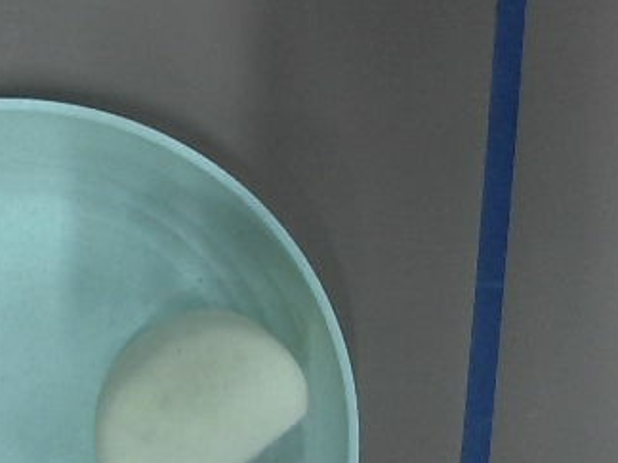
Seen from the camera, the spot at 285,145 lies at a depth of 28 cm.
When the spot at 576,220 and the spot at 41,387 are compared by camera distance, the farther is the spot at 576,220.
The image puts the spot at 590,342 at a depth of 31 cm.
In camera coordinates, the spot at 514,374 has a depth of 30 cm.
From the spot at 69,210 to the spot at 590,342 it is 18 cm.
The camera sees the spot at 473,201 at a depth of 29 cm.
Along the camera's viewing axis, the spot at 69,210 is 26 cm out.
